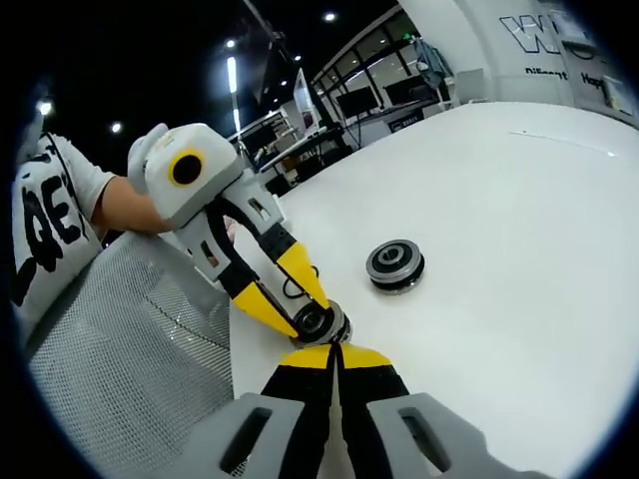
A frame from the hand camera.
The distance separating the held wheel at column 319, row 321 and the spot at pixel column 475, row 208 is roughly 175 mm.
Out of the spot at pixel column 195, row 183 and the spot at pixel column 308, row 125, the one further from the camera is the spot at pixel column 308, row 125.
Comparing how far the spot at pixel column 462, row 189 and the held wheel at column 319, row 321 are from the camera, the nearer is the held wheel at column 319, row 321.
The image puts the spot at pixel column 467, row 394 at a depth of 67 mm.
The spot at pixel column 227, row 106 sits 3234 mm from the camera.
